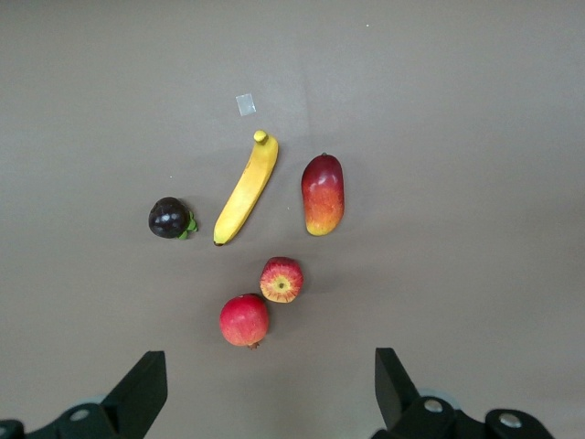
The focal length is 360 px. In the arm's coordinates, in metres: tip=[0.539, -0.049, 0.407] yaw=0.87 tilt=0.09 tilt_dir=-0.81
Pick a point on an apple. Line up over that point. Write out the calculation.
Apple: pixel (281, 279)
Where the gripper would land: (291, 215)
Gap right in the image ≈ -0.016 m
Gap up in the image ≈ -0.085 m
Image right, in the arm's axes = (cos(yaw), sin(yaw)) = (cos(0.87), sin(0.87)) = (0.645, 0.764)
Image up, in the arm's axes = (-sin(yaw), cos(yaw)) = (-0.764, 0.645)
Move = gap right * image right + gap up * image up = -0.016 * (0.645, 0.764) + (-0.085) * (-0.764, 0.645) = (0.055, -0.067) m
New position = tip + move = (0.539, -0.049) + (0.055, -0.067) = (0.594, -0.116) m
Distance to move = sqrt(0.055^2 + (-0.067)^2) = 0.087 m
Lined up already (within 0.02 m)? 0.087 >= 0.02, so no
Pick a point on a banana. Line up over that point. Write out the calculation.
Banana: pixel (254, 177)
Where the gripper would land: (291, 215)
Gap right in the image ≈ -0.054 m
Gap up in the image ≈ 0.063 m
Image right, in the arm's axes = (cos(yaw), sin(yaw)) = (cos(0.87), sin(0.87)) = (0.645, 0.764)
Image up, in the arm's axes = (-sin(yaw), cos(yaw)) = (-0.764, 0.645)
Move = gap right * image right + gap up * image up = -0.054 * (0.645, 0.764) + 0.063 * (-0.764, 0.645) = (-0.083, -0.001) m
New position = tip + move = (0.539, -0.049) + (-0.083, -0.001) = (0.456, -0.050) m
Distance to move = sqrt((-0.083)^2 + (-0.001)^2) = 0.083 m
Lined up already (within 0.02 m)? 0.083 >= 0.02, so no
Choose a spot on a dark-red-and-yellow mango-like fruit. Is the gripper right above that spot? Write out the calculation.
Dark-red-and-yellow mango-like fruit: pixel (322, 182)
Where the gripper would land: (291, 215)
Gap right in the image ≈ 0.047 m
Gap up in the image ≈ 0.056 m
Image right, in the arm's axes = (cos(yaw), sin(yaw)) = (cos(0.87), sin(0.87)) = (0.645, 0.764)
Image up, in the arm's axes = (-sin(yaw), cos(yaw)) = (-0.764, 0.645)
Move = gap right * image right + gap up * image up = 0.047 * (0.645, 0.764) + 0.056 * (-0.764, 0.645) = (-0.012, 0.072) m
New position = tip + move = (0.539, -0.049) + (-0.012, 0.072) = (0.527, 0.023) m
Distance to move = sqrt((-0.012)^2 + 0.072^2) = 0.073 m
Lined up (within 0.02 m)? 0.073 >= 0.02, so no
